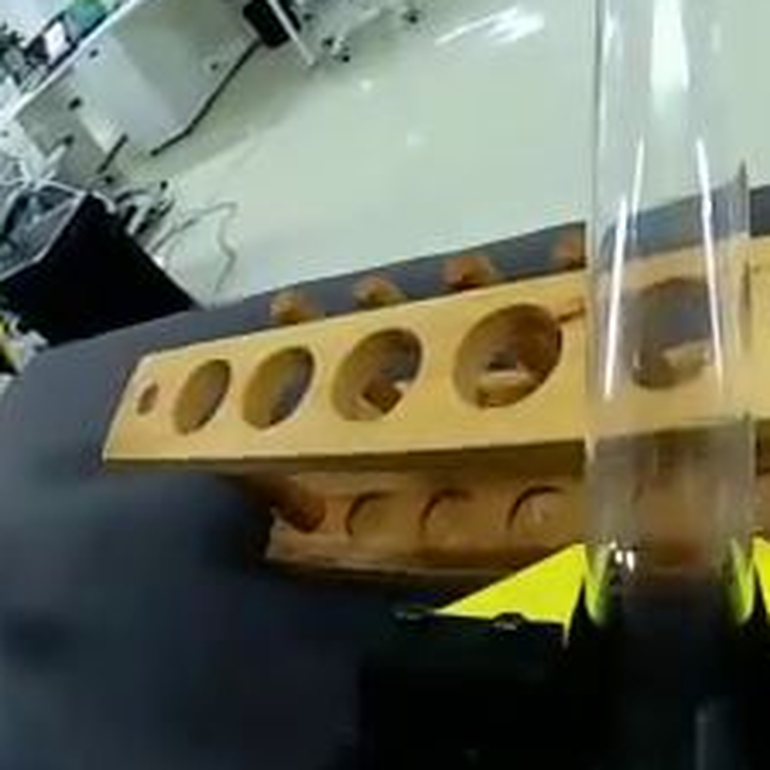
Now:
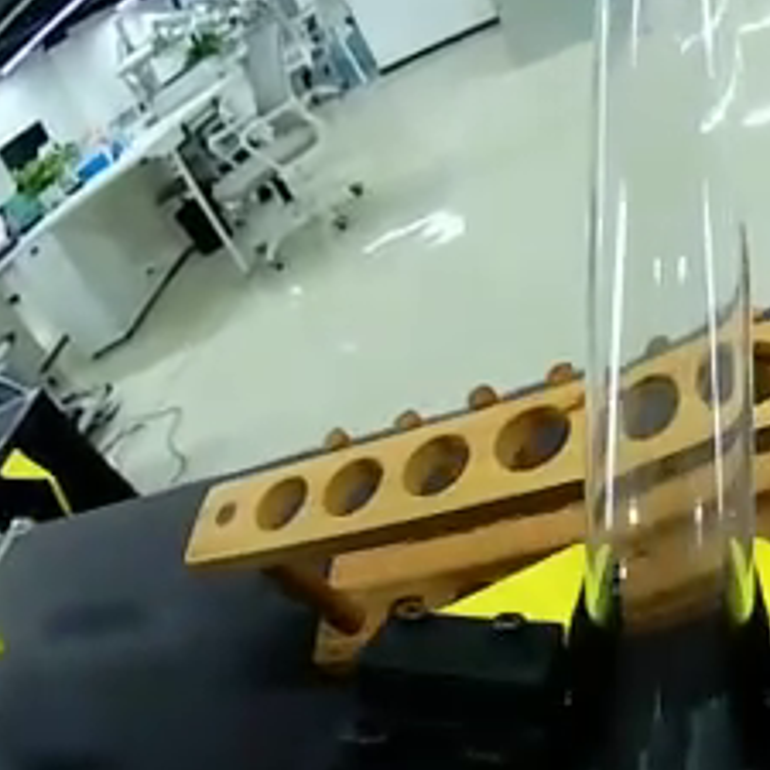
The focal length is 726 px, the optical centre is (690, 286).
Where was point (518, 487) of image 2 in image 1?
[487, 434]
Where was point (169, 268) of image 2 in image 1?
[234, 62]
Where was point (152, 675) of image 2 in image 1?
[119, 542]
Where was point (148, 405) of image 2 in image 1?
[203, 200]
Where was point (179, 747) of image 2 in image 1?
[136, 631]
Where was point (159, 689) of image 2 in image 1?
[123, 559]
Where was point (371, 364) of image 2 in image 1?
[430, 161]
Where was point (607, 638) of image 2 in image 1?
on the gripper
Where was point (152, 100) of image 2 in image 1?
out of view
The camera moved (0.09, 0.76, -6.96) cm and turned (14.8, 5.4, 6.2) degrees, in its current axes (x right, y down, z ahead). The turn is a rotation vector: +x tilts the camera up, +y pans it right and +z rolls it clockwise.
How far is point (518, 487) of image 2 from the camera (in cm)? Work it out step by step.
Match in image 1: (487, 434)
Lens distortion: too large to triangulate
Depth by eye ≈ 17.1 cm
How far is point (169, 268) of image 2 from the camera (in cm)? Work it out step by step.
Match in image 1: (234, 62)
Lens distortion: too large to triangulate
Depth by eye ≈ 318.3 cm
